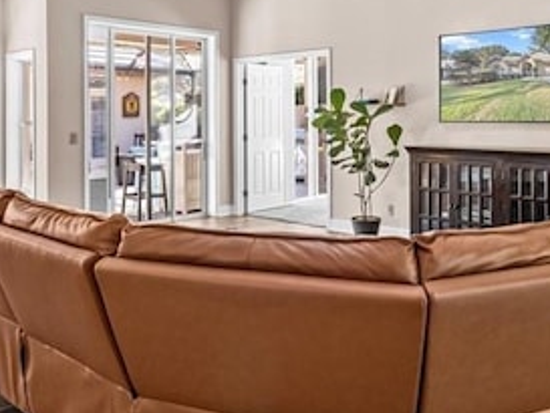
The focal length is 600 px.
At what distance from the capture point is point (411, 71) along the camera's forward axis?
19.8ft

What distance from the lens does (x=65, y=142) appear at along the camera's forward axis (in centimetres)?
610

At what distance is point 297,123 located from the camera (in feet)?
31.7

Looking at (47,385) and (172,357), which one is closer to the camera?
(172,357)

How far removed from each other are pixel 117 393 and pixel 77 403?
29 cm

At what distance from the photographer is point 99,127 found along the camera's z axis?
6.60m

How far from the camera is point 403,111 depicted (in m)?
6.18

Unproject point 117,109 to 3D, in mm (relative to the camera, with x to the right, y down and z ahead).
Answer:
(-1848, -1148, 6901)

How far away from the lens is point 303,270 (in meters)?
1.62

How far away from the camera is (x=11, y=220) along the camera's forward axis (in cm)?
225

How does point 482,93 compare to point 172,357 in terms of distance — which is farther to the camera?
point 482,93

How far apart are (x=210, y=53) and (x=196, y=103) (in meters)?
0.68

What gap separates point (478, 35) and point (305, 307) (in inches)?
185

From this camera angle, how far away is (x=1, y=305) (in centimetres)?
250

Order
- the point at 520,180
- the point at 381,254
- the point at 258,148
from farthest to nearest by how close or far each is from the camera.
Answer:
the point at 258,148, the point at 520,180, the point at 381,254

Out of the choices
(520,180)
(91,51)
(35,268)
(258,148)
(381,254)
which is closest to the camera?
(381,254)

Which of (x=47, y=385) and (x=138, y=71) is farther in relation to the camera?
(x=138, y=71)

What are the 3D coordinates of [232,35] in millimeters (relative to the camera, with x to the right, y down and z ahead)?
(-559, -2254, 7645)

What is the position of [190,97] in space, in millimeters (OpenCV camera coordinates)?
(-1079, -1395, 7473)

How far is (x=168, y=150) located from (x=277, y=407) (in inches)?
232

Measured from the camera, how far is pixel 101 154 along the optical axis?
6.66m

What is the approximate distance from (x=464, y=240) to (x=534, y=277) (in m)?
0.20

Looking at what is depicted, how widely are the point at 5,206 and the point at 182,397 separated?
115 cm
